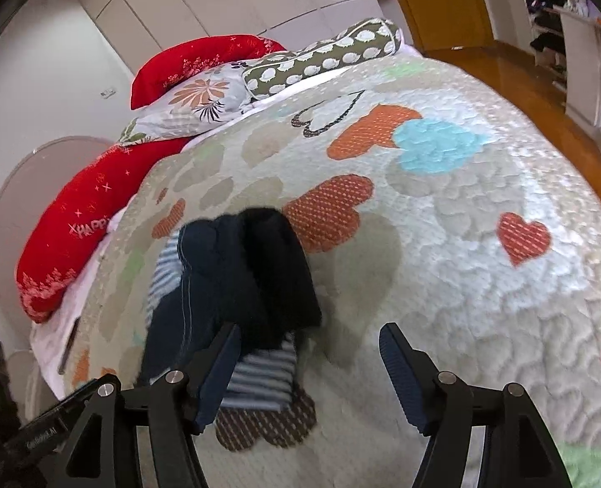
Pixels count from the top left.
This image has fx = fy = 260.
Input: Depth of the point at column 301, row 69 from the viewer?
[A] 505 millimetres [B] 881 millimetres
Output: A
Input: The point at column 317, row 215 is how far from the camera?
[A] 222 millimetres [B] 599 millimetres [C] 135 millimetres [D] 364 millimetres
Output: A
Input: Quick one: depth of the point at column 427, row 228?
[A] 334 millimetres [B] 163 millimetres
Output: B
